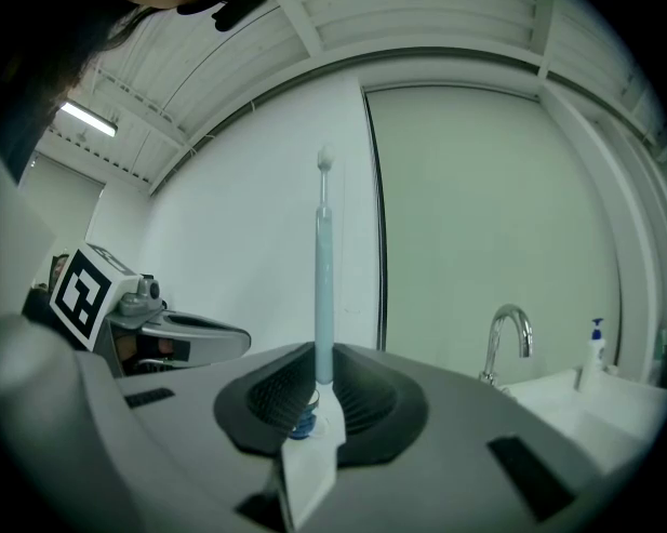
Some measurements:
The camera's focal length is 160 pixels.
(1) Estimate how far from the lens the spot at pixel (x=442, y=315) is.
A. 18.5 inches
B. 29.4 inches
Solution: A
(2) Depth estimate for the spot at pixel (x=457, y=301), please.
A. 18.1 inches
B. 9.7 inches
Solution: A
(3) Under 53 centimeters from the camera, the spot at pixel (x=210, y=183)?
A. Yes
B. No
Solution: B
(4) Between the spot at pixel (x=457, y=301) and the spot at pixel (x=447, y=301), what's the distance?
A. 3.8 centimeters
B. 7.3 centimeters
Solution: A
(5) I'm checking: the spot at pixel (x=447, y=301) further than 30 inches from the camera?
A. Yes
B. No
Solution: B
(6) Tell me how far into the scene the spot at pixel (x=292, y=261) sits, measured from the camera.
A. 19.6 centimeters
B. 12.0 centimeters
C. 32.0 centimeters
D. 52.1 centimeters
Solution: D
